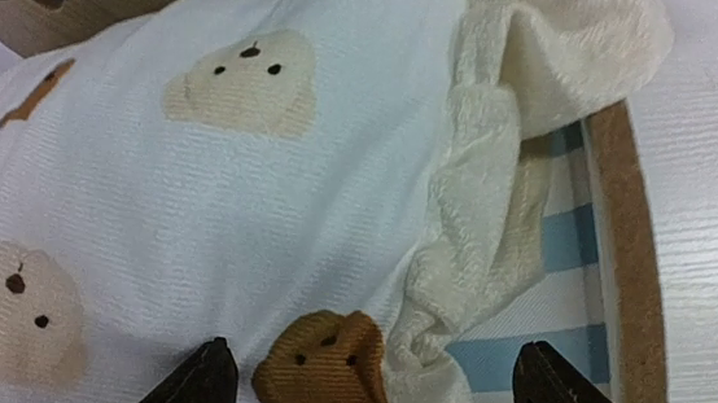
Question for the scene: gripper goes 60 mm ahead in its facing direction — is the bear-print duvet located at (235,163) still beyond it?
No

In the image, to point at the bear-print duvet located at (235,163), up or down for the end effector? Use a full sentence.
To face the bear-print duvet located at (235,163) head-on, the arm should shift in its camera frame up.

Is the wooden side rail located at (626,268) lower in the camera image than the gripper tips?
No.

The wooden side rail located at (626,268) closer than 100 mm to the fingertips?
Yes

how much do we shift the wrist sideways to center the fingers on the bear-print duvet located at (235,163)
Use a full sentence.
Measured sideways from the fingers, the position of the bear-print duvet located at (235,163) is 35 mm to the left.

